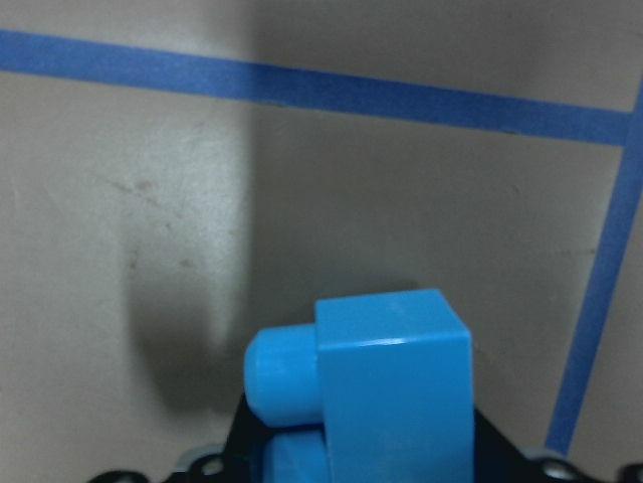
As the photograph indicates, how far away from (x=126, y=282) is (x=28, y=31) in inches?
2.70

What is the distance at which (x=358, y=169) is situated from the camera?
5.23 inches

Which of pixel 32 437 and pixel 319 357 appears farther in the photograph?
pixel 32 437

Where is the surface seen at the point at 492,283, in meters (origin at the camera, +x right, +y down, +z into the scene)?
(0.053, 0.012, 0.147)

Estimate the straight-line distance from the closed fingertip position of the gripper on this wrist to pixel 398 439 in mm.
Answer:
50

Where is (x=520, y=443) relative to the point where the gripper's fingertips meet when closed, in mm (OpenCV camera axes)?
(57, 13, 4)

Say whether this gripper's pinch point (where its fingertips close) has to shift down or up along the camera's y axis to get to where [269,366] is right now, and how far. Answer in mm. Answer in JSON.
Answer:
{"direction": "up", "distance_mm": 27}

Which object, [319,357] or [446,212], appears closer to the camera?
[319,357]

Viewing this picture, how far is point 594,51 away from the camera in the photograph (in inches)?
5.16

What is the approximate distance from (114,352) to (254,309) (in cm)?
4.4

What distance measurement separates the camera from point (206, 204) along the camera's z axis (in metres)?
0.131

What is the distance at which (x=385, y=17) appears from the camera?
0.404 feet

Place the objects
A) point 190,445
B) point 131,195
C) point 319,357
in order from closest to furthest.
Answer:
point 319,357, point 131,195, point 190,445

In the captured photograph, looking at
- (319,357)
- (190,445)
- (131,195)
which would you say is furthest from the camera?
(190,445)

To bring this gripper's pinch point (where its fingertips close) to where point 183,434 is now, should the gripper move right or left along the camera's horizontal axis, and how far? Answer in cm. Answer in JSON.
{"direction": "left", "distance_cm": 5.7}

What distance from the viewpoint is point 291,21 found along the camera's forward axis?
0.121m

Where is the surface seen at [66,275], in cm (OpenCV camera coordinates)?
(-7.3, 0.9, 13.2)

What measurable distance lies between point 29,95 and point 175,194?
1.70 inches

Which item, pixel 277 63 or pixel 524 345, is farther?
pixel 524 345

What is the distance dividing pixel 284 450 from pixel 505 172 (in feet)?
0.325

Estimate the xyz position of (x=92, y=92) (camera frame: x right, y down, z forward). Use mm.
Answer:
(-60, -39, 120)

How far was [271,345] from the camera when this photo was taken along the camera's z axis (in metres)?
0.119

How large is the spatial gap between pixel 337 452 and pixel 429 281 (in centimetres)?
5.8

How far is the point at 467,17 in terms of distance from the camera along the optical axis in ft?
0.411

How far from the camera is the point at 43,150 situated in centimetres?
12.3

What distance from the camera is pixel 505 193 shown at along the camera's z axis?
13.9cm

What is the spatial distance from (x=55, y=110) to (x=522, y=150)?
12.9 centimetres
